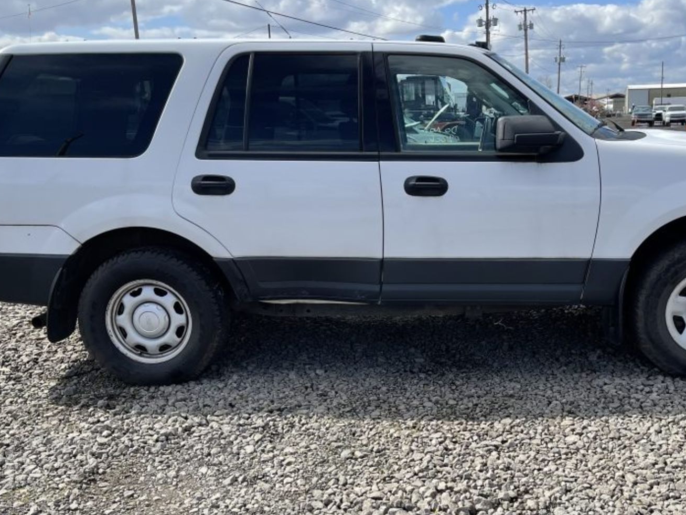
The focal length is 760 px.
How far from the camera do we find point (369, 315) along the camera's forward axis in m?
4.55

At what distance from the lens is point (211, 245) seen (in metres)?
4.42

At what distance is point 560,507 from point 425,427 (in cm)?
98

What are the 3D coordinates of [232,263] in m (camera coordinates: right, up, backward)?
(-0.63, -0.03, -4.45)

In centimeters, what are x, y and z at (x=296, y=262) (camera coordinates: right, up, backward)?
(-26, -3, -441)

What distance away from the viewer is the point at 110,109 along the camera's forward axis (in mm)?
4485

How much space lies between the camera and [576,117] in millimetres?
4385

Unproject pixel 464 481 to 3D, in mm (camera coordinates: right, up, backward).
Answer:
(541, -994, -3337)

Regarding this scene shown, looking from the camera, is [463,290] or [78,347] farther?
[78,347]

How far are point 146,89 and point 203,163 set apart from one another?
22.1 inches

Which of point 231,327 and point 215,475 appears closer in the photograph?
point 215,475

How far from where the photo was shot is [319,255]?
172 inches

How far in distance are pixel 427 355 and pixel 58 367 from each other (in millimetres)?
2396

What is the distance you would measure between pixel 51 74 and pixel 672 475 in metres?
3.91

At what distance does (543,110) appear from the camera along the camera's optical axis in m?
4.22

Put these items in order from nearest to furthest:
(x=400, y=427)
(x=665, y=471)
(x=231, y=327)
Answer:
(x=665, y=471), (x=400, y=427), (x=231, y=327)

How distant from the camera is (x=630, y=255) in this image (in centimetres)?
418

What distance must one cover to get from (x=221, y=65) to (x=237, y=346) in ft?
6.25

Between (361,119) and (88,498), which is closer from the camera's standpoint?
(88,498)

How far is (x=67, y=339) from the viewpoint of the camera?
5725mm

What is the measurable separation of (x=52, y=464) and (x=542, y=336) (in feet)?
10.4

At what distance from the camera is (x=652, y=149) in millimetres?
4114

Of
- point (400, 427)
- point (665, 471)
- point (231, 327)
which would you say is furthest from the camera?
point (231, 327)
